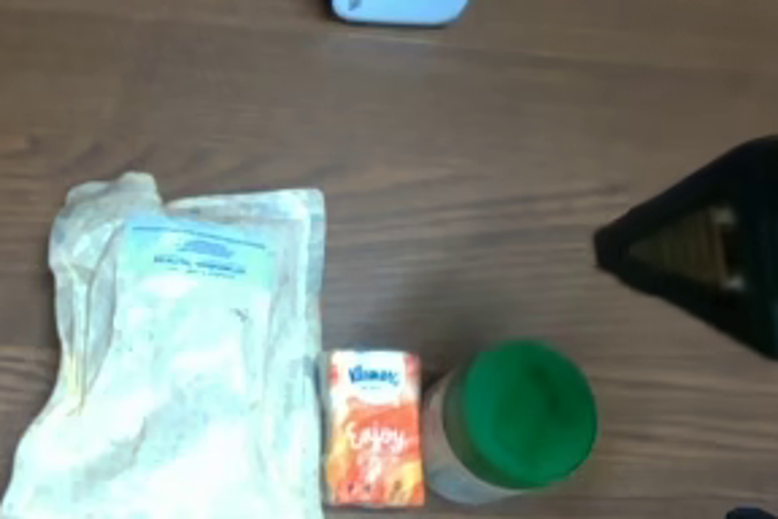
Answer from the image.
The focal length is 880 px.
Is the packet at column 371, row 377 slimmer than 8 cm? Write 1 for yes and 0 for no.
Answer: 1
Going by the photo, to move the bottle to where the packet is, would you go right or left?
Answer: left
Estimate the width of the bottle: is it above 10 cm? Write 1 for yes and 0 for no.
Answer: 0
